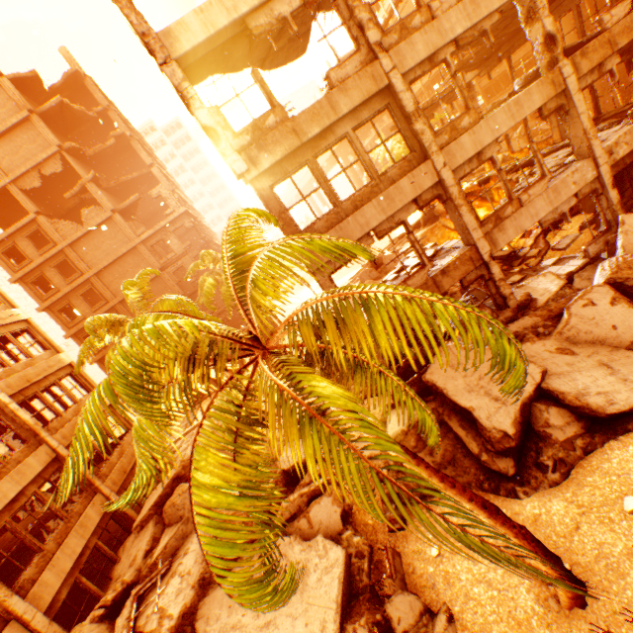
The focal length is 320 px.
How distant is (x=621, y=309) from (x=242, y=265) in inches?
398

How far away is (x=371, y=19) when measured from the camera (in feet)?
27.6

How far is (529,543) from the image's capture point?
5.25 metres

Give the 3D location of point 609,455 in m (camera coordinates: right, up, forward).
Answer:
(6.29, -2.98, 6.79)

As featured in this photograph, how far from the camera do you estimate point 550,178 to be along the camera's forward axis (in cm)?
1041

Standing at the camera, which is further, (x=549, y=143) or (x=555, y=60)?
(x=549, y=143)

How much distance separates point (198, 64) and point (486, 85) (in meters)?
50.0

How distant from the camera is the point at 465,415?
28.5 ft

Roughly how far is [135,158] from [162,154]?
35176 millimetres

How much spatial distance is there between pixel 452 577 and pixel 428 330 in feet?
22.6

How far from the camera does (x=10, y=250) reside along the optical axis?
28.9 metres

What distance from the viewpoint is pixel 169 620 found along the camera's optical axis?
7.99m

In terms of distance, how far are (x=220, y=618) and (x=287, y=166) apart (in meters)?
11.9

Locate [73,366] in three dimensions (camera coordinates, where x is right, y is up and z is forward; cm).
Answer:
(-1316, -271, 1716)

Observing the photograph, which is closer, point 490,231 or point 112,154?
point 490,231

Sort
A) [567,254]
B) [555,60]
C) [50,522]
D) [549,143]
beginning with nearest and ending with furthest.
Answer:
[555,60] < [567,254] < [50,522] < [549,143]

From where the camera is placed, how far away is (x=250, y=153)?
8445 millimetres

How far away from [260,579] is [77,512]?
1311 cm

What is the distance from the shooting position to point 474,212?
10.1 metres

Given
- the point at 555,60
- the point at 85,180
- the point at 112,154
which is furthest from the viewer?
the point at 112,154

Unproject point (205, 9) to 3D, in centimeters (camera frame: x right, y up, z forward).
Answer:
(-272, 750, 773)

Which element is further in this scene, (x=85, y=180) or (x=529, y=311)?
(x=85, y=180)

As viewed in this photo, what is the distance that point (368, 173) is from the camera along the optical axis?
930cm
